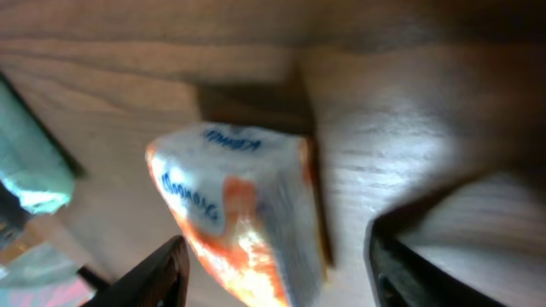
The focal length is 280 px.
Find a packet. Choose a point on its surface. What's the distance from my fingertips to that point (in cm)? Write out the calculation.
Where the fingertips would meet: pixel (269, 254), depth ≈ 9.5 cm
Packet: pixel (230, 171), depth ≈ 7.5 cm
Forward = object depth − fingertip depth = 7.5 − 9.5 = -2.0 cm
Right of the fingertips ≈ -1.1 cm
Down from the fingertips ≈ -3.0 cm
Distance = √(forward² + right² + down²) = √((-2.0)² + (-1.1)² + (-3.0)²) = 3.8 cm
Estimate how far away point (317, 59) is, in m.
0.071
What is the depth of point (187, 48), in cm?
9.4
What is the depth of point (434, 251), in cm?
8.4
